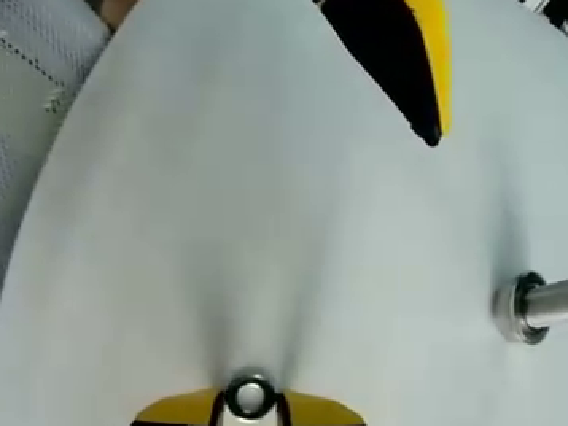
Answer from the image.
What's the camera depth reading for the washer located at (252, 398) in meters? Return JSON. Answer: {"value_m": 0.113}
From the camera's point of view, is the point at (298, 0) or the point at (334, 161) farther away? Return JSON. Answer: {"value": "point at (298, 0)"}
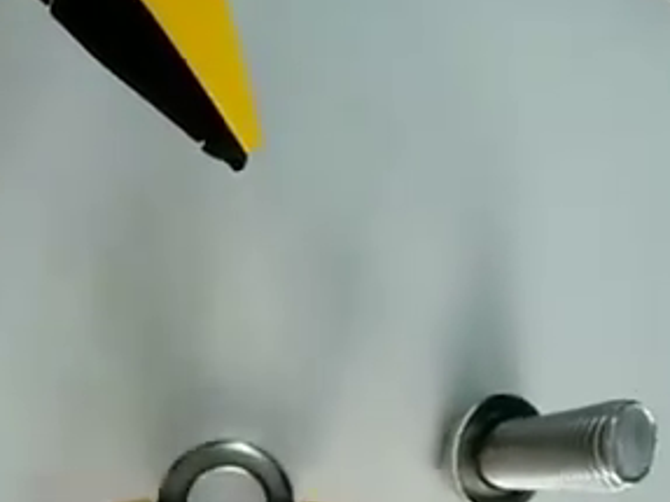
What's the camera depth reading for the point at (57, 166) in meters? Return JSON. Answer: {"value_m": 0.145}
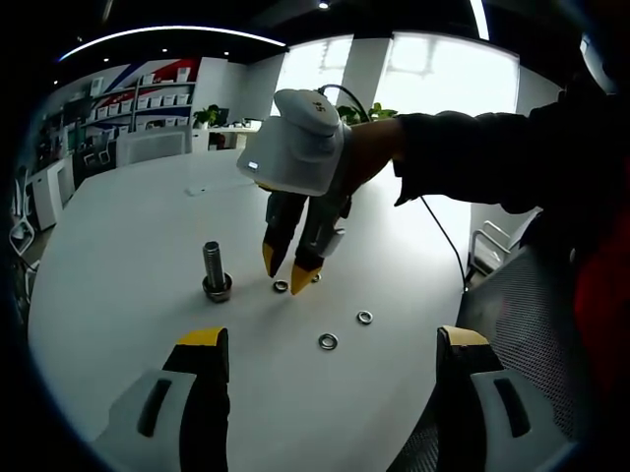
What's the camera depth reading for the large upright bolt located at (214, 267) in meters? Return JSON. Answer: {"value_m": 0.188}
